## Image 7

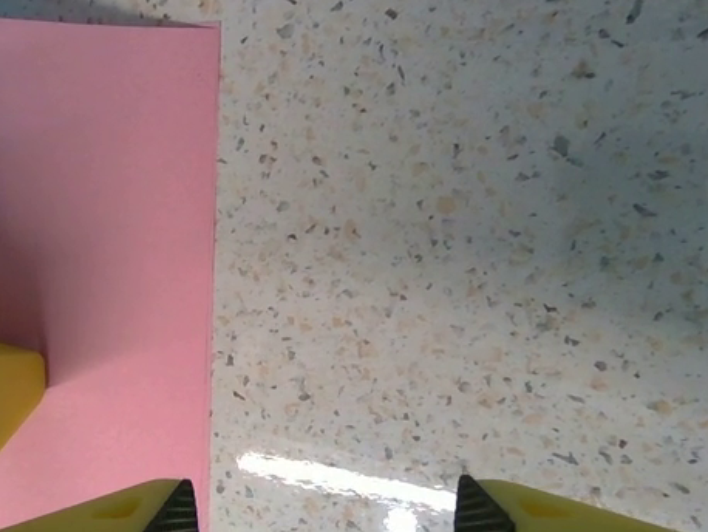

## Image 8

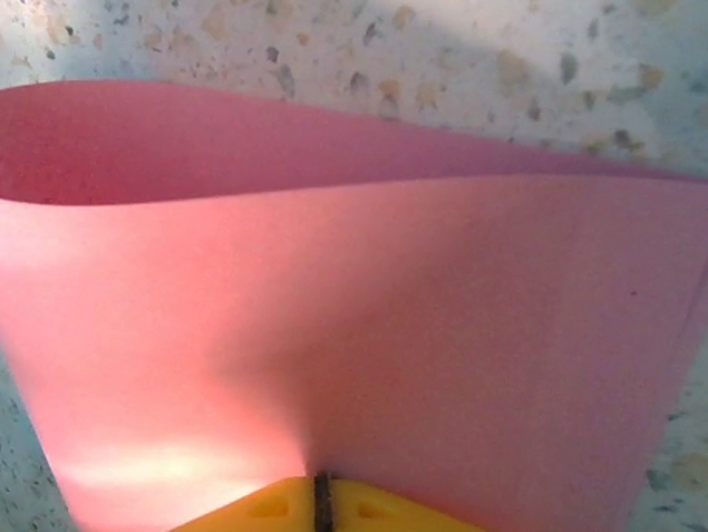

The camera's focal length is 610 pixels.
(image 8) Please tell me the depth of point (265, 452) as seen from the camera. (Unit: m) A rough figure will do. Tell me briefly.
Relative to the camera, point (265, 452) sits at a depth of 0.09 m.

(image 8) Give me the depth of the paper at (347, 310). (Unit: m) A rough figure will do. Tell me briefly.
The paper at (347, 310) sits 0.07 m from the camera.

